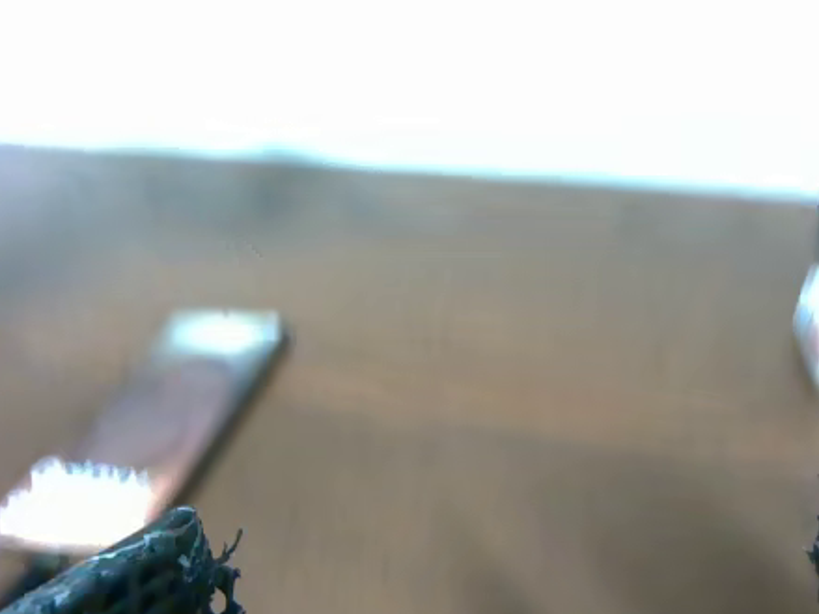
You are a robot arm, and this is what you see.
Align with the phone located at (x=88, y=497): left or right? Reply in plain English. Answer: From what I can see, left.
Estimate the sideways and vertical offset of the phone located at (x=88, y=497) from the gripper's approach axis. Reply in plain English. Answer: Go 17.9cm to the left and 10.5cm down.
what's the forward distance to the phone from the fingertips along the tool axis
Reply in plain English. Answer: About 13.5cm.
